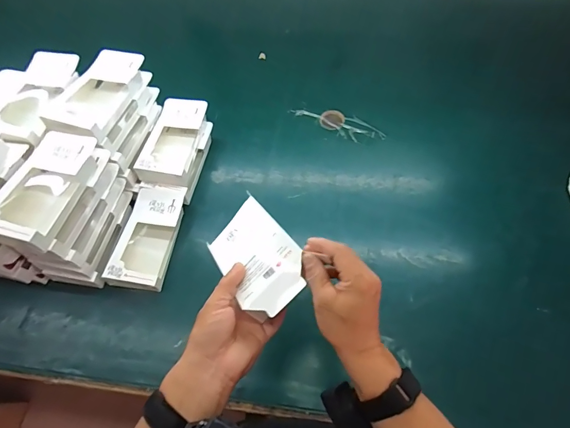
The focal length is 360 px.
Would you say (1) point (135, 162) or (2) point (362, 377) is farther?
(1) point (135, 162)

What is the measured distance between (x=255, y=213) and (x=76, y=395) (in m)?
1.356

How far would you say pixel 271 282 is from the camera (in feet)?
1.352

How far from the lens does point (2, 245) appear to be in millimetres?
591

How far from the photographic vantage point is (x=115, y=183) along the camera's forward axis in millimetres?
674

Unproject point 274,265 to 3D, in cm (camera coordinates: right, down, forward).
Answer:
(-1.2, 6.1, 42.2)

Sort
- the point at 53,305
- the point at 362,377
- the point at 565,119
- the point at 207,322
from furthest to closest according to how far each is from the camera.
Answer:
the point at 565,119 → the point at 53,305 → the point at 207,322 → the point at 362,377

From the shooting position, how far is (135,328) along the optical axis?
672mm

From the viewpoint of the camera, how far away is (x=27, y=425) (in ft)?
4.304

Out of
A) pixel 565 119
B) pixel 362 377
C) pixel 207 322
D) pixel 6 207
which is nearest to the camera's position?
pixel 362 377

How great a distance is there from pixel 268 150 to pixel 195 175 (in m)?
0.162

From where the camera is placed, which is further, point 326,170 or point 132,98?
point 326,170

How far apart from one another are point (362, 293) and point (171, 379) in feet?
0.714

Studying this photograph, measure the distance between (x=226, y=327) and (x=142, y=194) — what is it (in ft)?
1.421

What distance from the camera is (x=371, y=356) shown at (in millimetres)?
360

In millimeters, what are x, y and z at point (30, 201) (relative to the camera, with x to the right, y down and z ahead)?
(-413, -20, 609)

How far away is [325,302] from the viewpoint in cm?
37.8

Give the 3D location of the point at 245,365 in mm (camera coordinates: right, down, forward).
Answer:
(-42, 166, 395)

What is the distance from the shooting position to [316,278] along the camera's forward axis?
15.33 inches

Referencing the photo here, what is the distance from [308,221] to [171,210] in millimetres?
276

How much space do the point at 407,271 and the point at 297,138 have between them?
1.248 feet

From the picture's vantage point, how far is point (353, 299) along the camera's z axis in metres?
0.360

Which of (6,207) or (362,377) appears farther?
(6,207)
